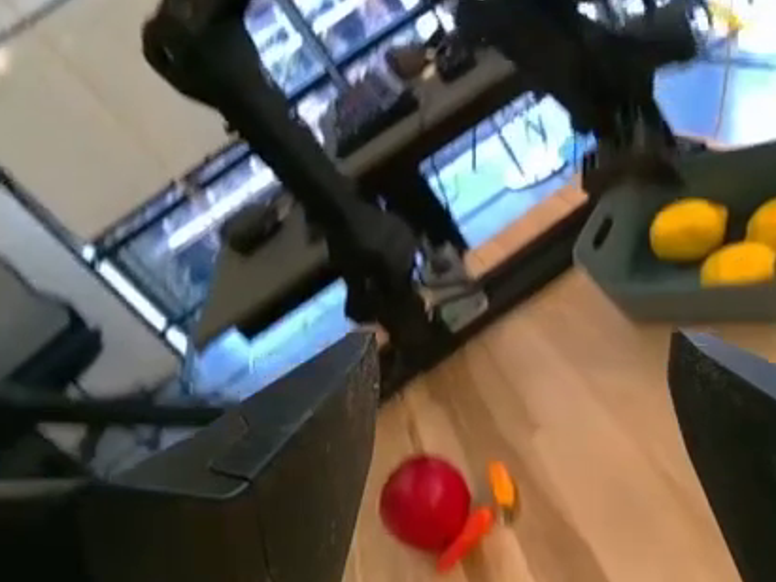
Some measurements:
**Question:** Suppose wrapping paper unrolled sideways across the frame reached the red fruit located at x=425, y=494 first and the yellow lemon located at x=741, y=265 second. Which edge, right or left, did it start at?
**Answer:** left

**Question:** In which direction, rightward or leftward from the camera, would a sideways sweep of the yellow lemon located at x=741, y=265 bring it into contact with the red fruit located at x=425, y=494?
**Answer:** leftward

